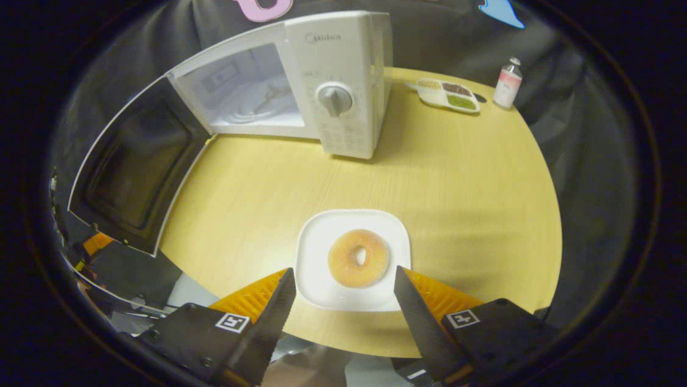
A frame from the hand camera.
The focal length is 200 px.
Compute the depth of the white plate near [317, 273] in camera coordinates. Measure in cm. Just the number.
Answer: 21.6
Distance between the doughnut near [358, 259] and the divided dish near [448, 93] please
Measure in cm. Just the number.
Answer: 46.8
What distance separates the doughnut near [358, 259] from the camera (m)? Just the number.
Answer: 0.208
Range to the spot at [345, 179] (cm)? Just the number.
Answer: 28.8
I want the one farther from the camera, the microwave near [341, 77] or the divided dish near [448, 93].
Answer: divided dish
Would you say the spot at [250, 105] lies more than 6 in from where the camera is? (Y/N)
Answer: Y.
